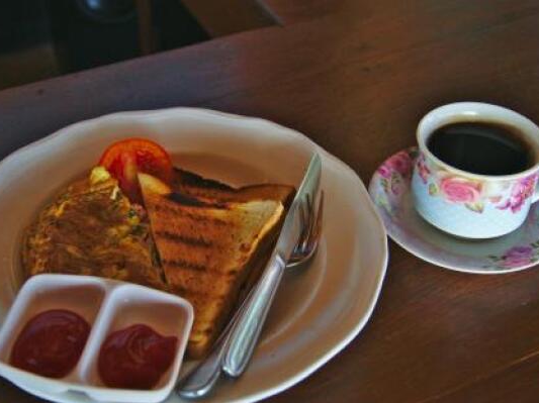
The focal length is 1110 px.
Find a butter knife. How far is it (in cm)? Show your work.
Position in the image: (268, 280)
Edge pixels: (230, 375), (319, 157)
Apparent size = √((319 − 230)² + (375 − 157)²) = 235 px
Real size ≈ 14.6 cm
Distance from the camera = focal length × real size ÷ apparent size = 1110 × 14.6 ÷ 235 = 69.0 cm
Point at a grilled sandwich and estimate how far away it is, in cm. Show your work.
Position in the image: (211, 242)
Edge pixels: (201, 356), (215, 182)
Apparent size = √((215 − 201)² + (356 − 182)²) = 175 px
Real size ≈ 11.8 cm
Distance from the camera = focal length × real size ÷ apparent size = 1110 × 11.8 ÷ 175 = 74.8 cm
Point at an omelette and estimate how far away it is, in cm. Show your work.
Position in the image: (93, 234)
Edge pixels: (31, 224), (154, 245)
Apparent size = √((154 − 31)² + (245 − 224)²) = 125 px
Real size ≈ 8.2 cm
Distance from the camera = focal length × real size ÷ apparent size = 1110 × 8.2 ÷ 125 = 72.8 cm
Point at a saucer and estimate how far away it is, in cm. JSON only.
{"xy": [455, 248], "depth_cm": 74.4}
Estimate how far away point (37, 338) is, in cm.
65.1
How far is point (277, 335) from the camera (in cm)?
68.3
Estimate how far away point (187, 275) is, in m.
0.732
